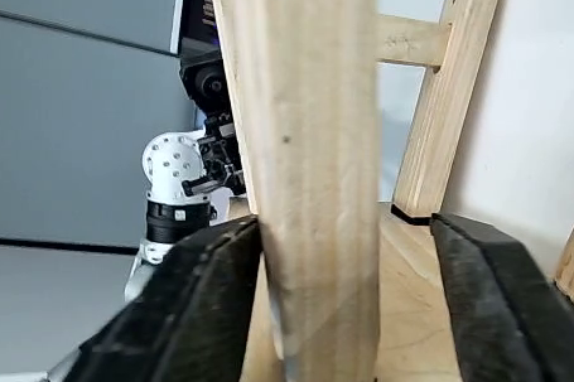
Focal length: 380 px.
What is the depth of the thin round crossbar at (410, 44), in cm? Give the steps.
True size ≈ 2.5 cm
Edge pixels: (408, 64), (413, 21)
Size in the image = √((413 - 408)² + (64 - 21)²) = 43 px
Distance from the camera = focal length × true size / size in the image = 380 × 2.5 / 43 = 22.1 cm
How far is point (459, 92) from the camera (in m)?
0.23
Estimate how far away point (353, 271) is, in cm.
8.4
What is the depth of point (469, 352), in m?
0.07
